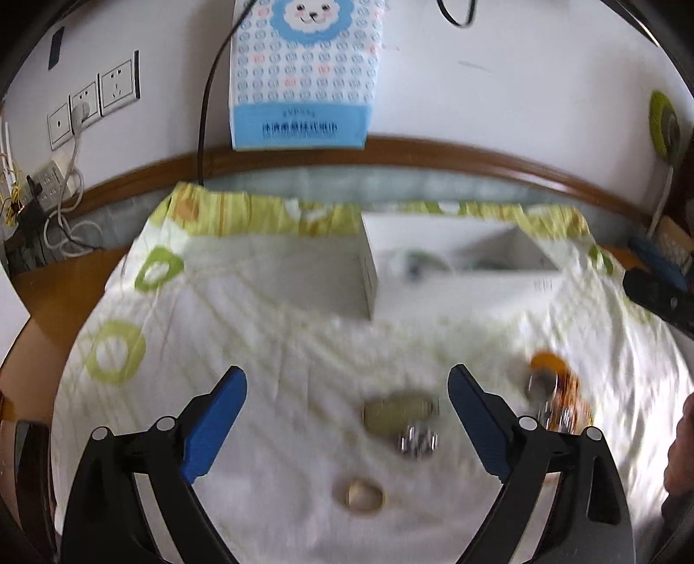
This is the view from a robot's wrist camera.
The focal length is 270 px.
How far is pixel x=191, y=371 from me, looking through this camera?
~6.5 inches.

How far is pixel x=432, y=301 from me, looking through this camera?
~7.6 inches.

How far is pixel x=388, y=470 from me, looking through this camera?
~5.0 inches.

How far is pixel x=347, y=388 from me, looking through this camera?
~6.6 inches.

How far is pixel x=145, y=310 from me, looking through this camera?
~7.8 inches.

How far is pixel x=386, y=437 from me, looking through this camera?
~5.6 inches.

